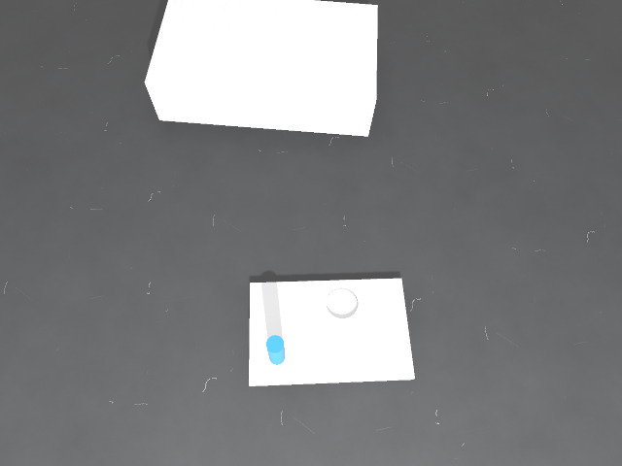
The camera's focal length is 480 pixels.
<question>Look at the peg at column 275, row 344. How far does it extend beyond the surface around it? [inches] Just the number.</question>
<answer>2.2</answer>
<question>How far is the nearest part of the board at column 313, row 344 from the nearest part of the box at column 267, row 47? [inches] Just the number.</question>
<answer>7.4</answer>
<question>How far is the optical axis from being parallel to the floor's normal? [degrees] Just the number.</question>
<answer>26</answer>
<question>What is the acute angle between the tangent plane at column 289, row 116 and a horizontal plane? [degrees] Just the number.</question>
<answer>90</answer>
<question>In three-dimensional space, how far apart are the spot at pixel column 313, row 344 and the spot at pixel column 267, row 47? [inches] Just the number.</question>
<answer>13.4</answer>
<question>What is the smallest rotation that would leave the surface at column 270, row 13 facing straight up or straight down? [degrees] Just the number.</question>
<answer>0</answer>
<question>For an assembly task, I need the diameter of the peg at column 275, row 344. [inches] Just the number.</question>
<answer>0.6</answer>
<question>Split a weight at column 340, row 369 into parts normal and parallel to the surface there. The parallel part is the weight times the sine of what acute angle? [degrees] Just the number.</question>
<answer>0</answer>
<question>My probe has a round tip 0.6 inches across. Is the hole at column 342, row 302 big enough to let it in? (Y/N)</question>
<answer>Y</answer>
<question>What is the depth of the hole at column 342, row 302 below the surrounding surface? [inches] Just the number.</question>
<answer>0.2</answer>
